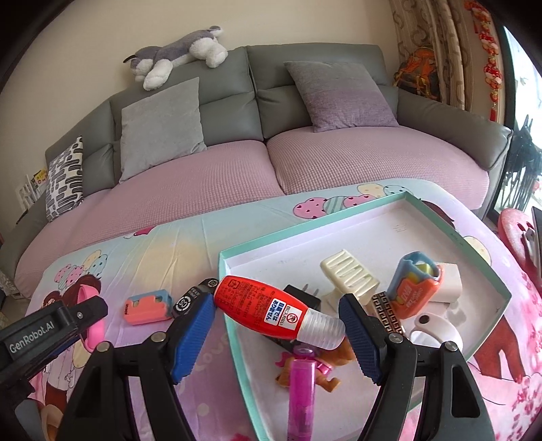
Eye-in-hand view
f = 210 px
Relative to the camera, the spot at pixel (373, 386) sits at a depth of 13.1 cm.
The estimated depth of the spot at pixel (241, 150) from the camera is 66.7 cm.
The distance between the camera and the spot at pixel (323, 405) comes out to 12.9 cm.
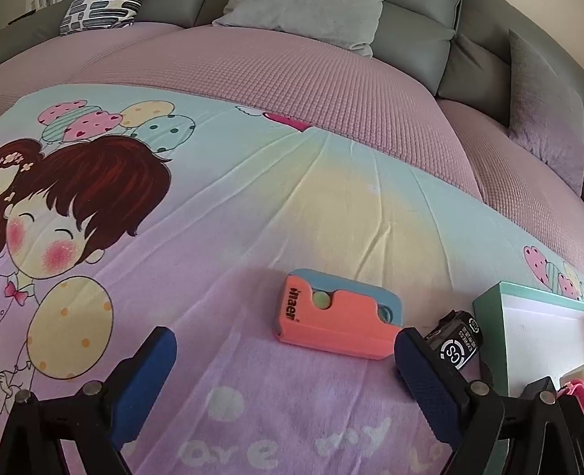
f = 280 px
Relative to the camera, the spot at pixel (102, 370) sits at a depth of 10.6 cm.
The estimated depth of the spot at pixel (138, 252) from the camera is 14.7 cm.
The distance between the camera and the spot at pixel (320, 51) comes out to 47.5 cm.
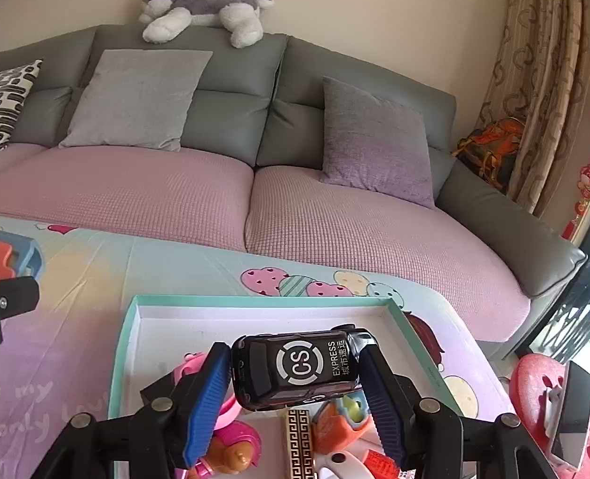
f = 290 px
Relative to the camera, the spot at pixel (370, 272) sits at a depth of 44.6 cm.
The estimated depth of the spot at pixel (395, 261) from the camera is 52.3 cm.
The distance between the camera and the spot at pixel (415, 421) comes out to 6.4 cm.
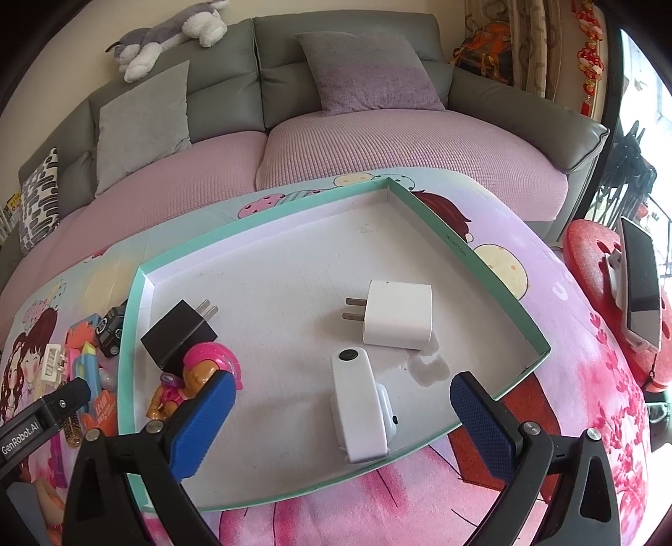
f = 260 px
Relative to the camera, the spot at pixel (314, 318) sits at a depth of 19.0 cm.
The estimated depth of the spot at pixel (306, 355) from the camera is 17.2 cm.
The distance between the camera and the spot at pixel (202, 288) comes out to 22.1 cm.
